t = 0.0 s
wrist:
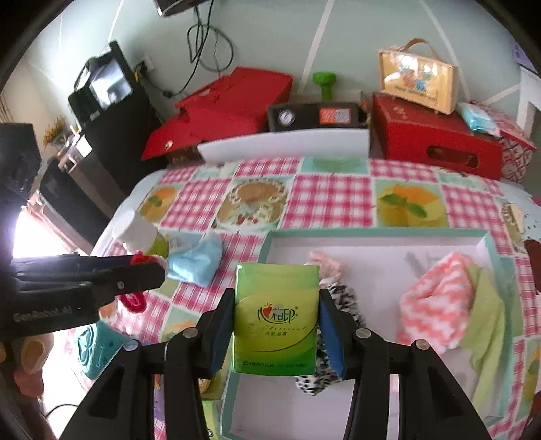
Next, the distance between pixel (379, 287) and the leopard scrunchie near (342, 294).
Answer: 6.9 cm
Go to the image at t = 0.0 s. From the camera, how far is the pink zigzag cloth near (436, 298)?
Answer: 12.3 cm
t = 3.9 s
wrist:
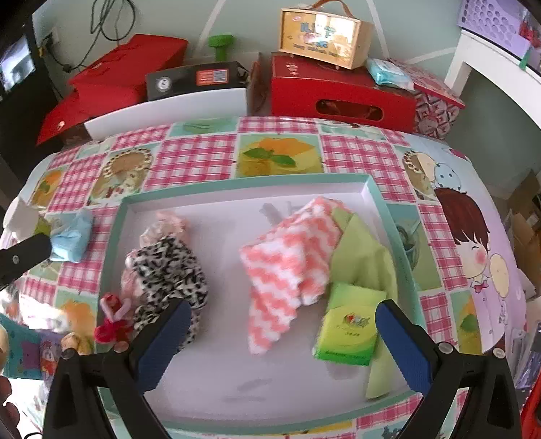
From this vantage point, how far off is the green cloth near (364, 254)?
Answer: 17.1 cm
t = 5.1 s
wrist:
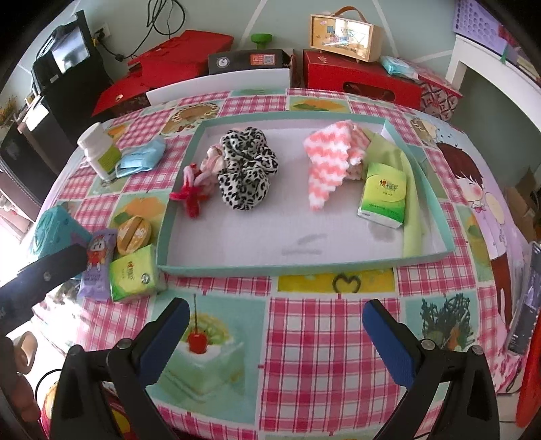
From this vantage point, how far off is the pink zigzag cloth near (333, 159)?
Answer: 20.1 cm
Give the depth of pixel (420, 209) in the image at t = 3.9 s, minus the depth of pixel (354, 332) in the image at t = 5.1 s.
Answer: 9.0 cm
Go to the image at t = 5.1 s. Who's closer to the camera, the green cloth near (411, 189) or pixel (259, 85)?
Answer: The green cloth near (411, 189)
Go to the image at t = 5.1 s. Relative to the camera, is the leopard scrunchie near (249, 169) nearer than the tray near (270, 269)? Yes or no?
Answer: No
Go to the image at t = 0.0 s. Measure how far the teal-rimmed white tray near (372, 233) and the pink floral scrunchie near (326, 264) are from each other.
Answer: 6.5 cm
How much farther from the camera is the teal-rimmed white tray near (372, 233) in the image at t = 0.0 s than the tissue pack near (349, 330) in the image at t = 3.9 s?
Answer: 6.8 cm
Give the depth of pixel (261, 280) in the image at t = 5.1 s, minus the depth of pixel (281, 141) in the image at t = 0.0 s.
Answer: -21.5 cm
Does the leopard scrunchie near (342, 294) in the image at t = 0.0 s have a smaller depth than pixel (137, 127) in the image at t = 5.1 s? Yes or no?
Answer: Yes
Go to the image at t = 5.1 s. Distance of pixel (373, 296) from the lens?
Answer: 17.1 cm
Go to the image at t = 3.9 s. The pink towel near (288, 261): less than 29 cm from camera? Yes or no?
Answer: Yes
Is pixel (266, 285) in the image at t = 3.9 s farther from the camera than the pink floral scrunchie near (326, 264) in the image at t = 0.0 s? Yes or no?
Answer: No
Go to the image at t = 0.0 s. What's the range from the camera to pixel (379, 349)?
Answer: 6.4 cm
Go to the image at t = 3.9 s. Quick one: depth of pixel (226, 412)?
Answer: 13.1 cm
